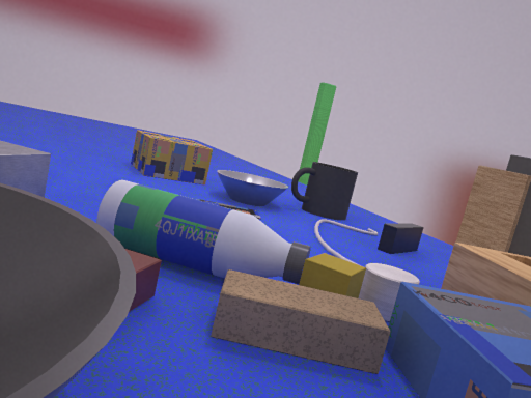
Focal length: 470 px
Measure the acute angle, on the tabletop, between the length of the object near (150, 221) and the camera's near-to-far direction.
approx. 79°
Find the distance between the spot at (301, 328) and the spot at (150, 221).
approx. 148 mm
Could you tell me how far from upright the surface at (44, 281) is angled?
approx. 43°
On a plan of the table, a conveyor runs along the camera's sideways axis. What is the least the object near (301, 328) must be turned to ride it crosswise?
approx. 89°
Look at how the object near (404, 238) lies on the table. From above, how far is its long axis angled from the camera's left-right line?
approx. 48°
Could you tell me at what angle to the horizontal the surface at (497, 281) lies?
approx. 90°
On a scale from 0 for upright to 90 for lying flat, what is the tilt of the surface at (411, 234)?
approx. 0°
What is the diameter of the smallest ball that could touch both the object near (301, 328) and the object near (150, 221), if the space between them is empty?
approx. 37 mm
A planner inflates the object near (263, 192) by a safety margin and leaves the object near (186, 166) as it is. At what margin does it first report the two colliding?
approx. 45 mm
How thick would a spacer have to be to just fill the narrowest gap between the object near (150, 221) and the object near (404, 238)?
approx. 253 mm
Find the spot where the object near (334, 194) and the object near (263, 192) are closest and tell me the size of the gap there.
approx. 8 mm
